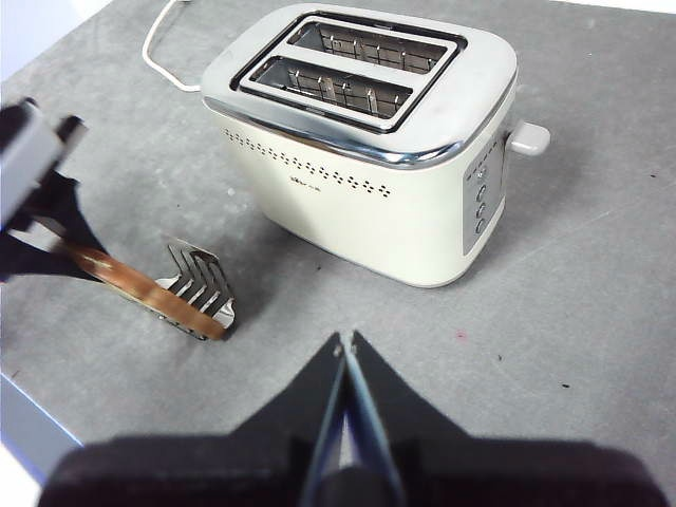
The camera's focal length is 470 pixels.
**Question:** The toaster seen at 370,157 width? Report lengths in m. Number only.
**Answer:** 0.288

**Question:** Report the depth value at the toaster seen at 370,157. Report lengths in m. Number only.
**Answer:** 0.326

